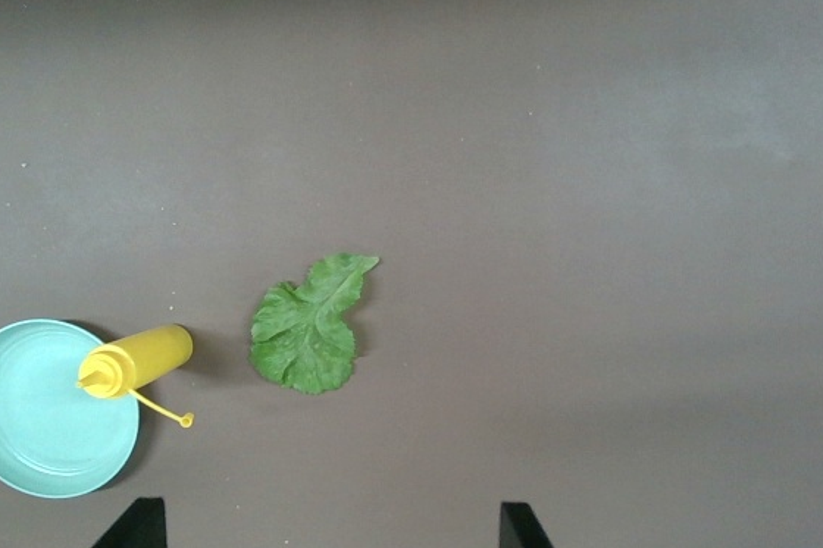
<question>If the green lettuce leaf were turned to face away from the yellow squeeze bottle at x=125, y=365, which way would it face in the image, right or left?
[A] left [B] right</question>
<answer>[B] right</answer>
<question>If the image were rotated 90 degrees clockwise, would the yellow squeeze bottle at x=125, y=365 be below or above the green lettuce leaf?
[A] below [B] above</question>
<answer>[B] above</answer>
